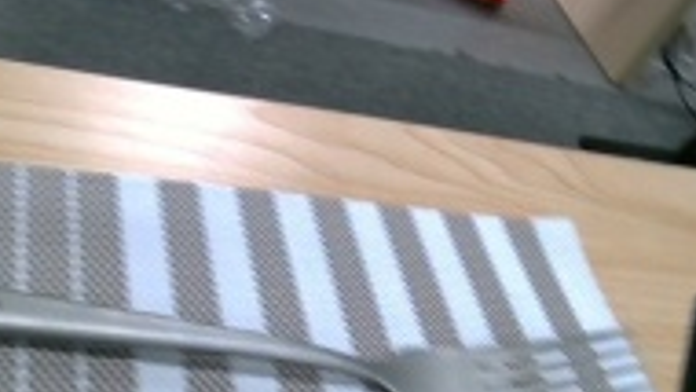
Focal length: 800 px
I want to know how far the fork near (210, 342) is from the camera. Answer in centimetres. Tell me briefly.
18.0 cm, roughly.
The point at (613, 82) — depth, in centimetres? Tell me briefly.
Maybe 196.1 cm.
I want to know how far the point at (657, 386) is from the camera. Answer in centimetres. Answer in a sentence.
The depth is 23.8 cm.
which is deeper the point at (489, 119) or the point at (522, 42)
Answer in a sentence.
It would be the point at (522, 42).
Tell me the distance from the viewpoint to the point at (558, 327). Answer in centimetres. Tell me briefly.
23.8 cm from the camera.
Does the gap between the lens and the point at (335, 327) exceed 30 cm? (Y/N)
N
